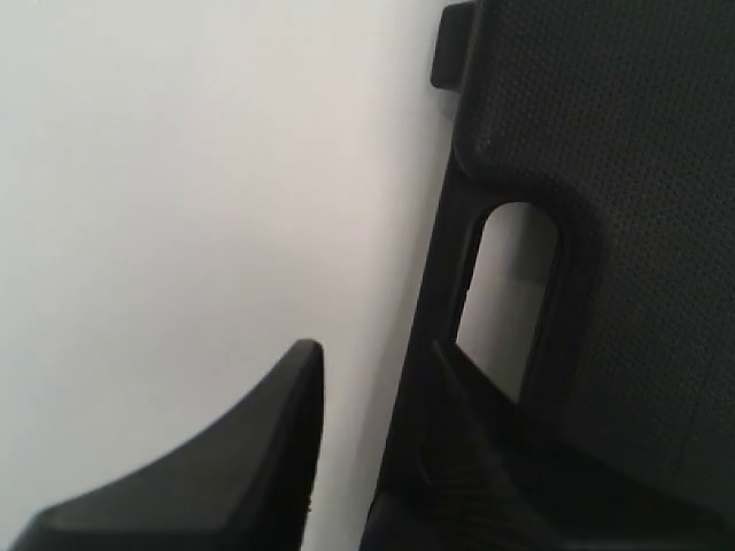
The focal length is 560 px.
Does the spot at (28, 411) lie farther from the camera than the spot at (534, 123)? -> yep
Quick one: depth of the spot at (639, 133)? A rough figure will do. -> approximately 140 millimetres
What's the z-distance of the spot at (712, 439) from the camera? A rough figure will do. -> approximately 143 millimetres
